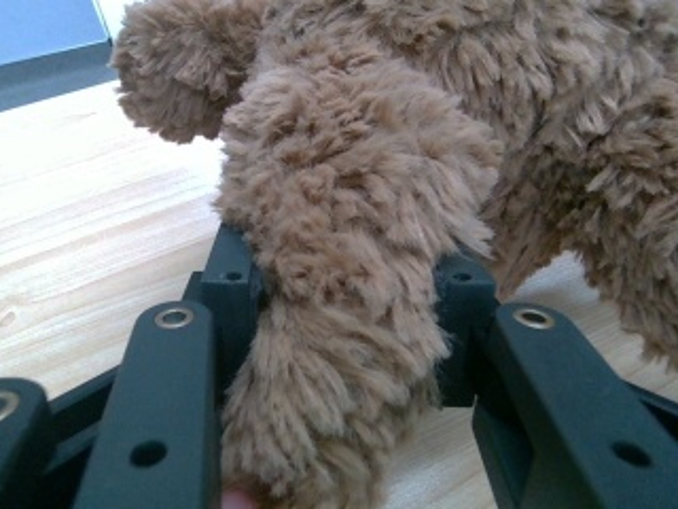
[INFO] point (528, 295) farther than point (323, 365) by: 17.0 cm.
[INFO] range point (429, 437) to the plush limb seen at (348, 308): 14.4 cm.
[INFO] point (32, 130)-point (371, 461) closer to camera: Point (371, 461).
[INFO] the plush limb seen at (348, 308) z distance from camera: 8.2 cm.
